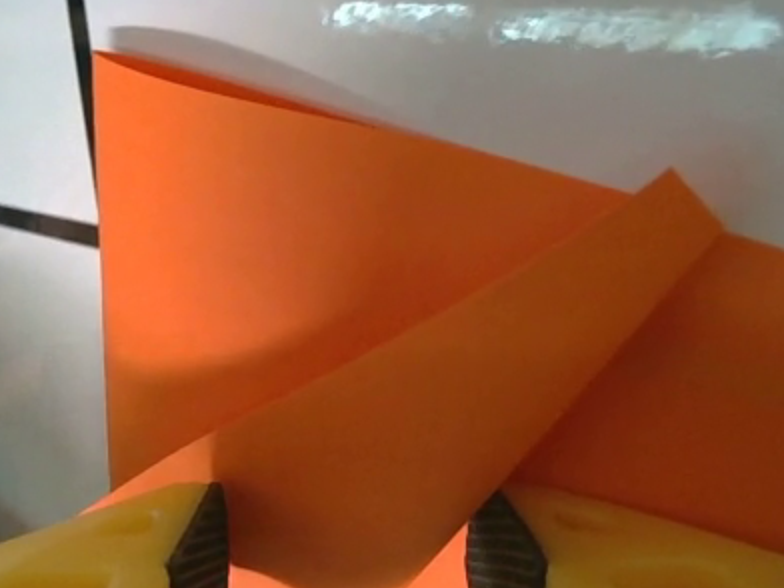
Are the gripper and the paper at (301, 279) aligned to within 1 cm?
nope
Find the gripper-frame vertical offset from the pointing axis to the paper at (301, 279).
2.6 cm up
